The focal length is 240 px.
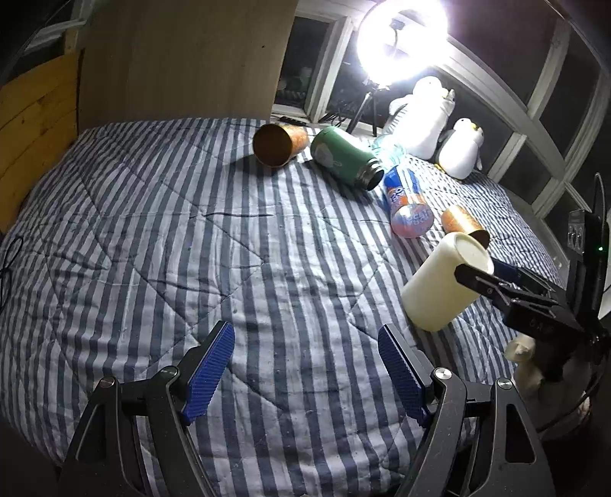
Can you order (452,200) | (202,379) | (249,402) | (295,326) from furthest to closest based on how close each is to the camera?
1. (452,200)
2. (295,326)
3. (249,402)
4. (202,379)

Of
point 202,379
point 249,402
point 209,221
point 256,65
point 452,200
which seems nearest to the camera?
point 202,379

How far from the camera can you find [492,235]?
0.456 metres

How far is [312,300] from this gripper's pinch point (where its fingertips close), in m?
0.101

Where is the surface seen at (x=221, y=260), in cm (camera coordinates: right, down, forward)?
(-8.8, 0.0, 23.5)

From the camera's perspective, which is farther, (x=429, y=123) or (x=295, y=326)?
(x=429, y=123)

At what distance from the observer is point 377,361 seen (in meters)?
0.206

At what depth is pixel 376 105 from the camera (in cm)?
59.6

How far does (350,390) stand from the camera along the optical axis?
0.182 m

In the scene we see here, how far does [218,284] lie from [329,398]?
147mm

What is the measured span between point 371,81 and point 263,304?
61.1 centimetres

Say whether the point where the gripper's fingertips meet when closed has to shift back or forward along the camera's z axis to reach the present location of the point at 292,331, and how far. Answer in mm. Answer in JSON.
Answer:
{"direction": "forward", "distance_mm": 75}

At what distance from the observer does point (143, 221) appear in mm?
235

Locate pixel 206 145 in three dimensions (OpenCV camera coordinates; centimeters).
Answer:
(-18.4, -21.2, 37.0)

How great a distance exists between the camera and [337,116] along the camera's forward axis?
0.615 metres

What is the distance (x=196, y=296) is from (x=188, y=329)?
0.114 feet

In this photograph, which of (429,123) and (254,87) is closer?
(254,87)

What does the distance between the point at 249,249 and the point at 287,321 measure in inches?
3.60

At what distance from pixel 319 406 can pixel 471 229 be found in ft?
1.091

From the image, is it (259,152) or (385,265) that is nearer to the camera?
(385,265)

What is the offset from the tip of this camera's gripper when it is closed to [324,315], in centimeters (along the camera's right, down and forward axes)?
(1.8, 1.8, 9.3)

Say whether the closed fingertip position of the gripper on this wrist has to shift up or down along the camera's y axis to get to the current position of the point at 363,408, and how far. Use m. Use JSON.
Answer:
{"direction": "down", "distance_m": 0.095}

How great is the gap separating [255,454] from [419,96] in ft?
2.688

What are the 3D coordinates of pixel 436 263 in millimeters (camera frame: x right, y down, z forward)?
(130, 3, 210)

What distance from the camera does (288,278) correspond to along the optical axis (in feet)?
0.790

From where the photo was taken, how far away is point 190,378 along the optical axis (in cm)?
7.1

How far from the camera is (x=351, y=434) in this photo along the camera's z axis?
158 millimetres
